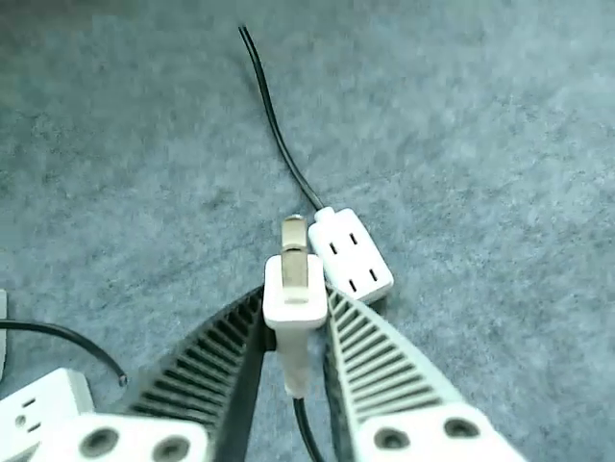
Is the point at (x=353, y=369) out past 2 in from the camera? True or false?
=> True.
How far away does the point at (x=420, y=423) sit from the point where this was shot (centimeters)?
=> 7 cm.
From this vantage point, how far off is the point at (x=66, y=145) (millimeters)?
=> 268 mm.
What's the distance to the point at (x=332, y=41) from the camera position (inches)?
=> 12 in.
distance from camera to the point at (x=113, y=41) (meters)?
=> 0.29 m.
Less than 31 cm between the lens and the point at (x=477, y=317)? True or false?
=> True.
